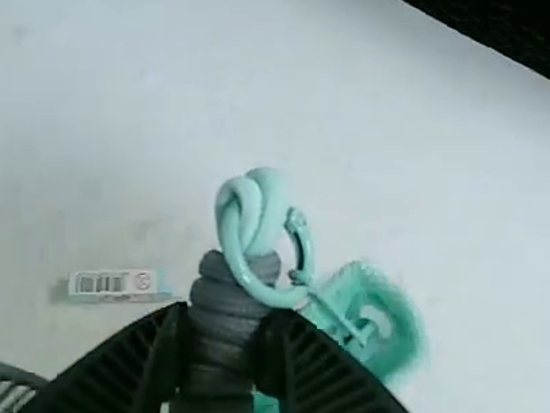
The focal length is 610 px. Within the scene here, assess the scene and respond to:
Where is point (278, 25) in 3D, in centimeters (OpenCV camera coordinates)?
(0.2, -13.9, 47.2)

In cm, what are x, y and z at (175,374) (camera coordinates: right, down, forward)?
(-2.1, 3.5, 12.7)

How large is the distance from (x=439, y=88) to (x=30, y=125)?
0.293 m

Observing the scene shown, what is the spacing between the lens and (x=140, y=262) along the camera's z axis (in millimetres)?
366

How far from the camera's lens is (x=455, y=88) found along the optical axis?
0.466 meters

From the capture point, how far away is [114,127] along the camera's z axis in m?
0.410

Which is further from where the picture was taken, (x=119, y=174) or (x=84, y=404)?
(x=119, y=174)

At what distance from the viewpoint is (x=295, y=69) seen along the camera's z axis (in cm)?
45.5

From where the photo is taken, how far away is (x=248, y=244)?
0.437ft

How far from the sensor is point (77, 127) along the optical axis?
40.5 centimetres

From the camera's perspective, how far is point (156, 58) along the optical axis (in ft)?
1.449

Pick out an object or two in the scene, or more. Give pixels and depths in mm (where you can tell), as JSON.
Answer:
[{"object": "mint-green cord", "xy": [258, 201]}, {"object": "grey ribbed cord stopper", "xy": [228, 282]}, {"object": "small white barcode label", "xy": [111, 286], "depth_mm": 348}]

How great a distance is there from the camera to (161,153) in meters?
0.407

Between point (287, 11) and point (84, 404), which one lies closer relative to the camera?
point (84, 404)

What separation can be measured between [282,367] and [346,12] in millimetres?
415

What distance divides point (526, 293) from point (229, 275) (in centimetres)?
31.7

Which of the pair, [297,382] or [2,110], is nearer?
[297,382]

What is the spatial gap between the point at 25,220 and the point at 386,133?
250 millimetres
